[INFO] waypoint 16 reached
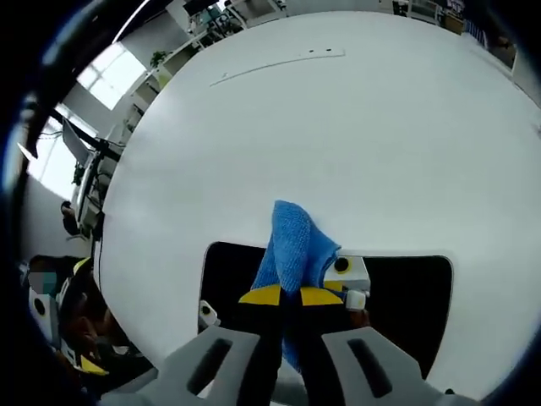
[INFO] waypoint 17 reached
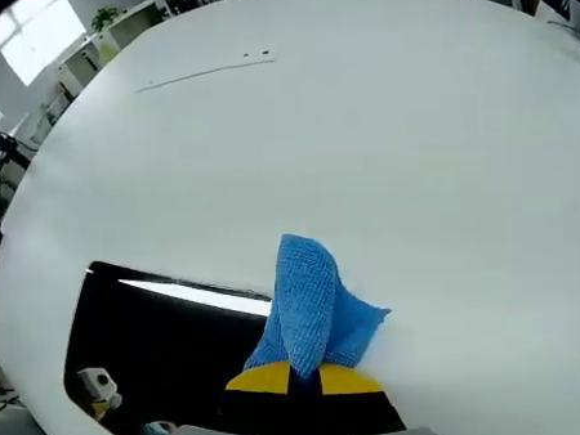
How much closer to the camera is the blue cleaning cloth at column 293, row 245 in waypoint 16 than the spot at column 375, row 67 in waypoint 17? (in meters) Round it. 0.19 m
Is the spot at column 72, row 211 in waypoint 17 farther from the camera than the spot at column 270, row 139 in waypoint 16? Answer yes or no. yes
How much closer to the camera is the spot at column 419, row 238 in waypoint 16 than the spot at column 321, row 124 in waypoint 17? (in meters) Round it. 0.15 m
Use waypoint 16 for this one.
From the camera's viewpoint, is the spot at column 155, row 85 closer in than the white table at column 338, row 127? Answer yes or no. no
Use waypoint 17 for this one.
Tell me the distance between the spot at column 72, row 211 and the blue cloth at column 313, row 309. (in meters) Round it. 0.38 m
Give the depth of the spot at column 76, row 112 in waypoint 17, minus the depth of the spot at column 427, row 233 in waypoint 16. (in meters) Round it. 0.43 m
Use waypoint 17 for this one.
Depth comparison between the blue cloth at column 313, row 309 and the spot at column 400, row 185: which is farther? the spot at column 400, row 185
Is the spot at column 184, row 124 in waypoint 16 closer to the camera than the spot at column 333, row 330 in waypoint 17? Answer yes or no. no
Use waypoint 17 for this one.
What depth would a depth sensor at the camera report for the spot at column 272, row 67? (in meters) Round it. 0.35 m
